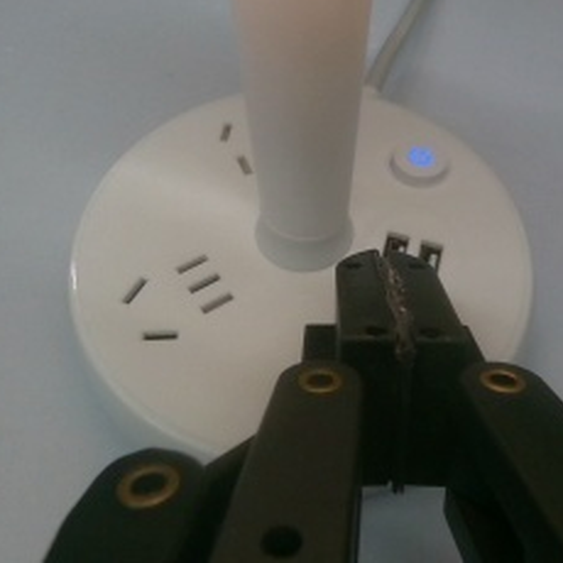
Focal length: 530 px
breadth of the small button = 0.016 m.
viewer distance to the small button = 0.147 m.
